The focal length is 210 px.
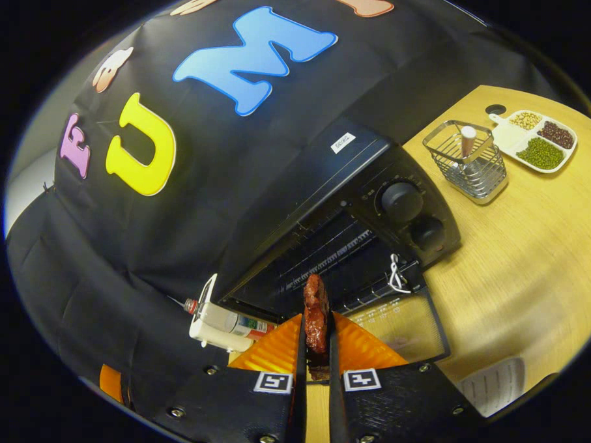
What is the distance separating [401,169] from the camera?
0.135 m

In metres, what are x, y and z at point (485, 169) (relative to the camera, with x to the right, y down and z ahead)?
(0.250, -0.085, 0.185)

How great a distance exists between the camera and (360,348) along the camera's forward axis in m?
0.085

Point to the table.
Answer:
(546,251)

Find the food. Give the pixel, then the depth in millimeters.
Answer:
(317, 315), 107 millimeters

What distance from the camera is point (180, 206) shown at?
552 mm

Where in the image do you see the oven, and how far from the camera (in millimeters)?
(350, 205), 156 millimeters

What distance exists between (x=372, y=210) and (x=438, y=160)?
211 millimetres

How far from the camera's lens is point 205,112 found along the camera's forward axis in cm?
40.6

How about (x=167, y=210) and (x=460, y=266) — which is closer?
(x=460, y=266)

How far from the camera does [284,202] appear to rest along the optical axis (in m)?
0.230

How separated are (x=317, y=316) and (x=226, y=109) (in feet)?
1.626

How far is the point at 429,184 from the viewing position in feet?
0.475

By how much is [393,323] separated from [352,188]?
190mm

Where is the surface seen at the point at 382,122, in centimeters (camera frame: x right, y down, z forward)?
(18.9, -25.8, 39.5)

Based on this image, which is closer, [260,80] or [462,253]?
[462,253]

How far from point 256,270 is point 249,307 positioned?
0.260 feet

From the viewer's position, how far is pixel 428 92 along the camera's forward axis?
0.331 m

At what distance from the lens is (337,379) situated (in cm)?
6.0

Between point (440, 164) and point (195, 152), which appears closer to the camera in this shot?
point (440, 164)
